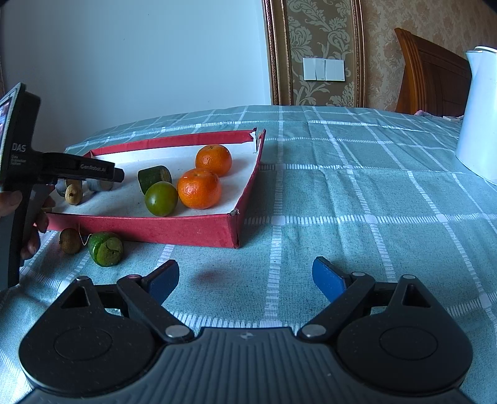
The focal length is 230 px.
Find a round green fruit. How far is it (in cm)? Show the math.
Pixel: (161, 197)
Edge pixels: (149, 211), (174, 186)
Size in pixels = √((174 − 149)² + (211 − 186)²) = 35 px
True size ≈ 3.5 cm
Depth = focal length × true size ÷ size in pixels = 230 × 3.5 ÷ 35 = 23.0 cm
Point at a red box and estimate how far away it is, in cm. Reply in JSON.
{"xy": [118, 211], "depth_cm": 24.5}
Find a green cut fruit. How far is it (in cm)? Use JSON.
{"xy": [151, 176], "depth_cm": 24.8}
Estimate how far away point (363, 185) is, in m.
0.244
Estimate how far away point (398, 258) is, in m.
0.155
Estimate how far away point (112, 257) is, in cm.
17.3
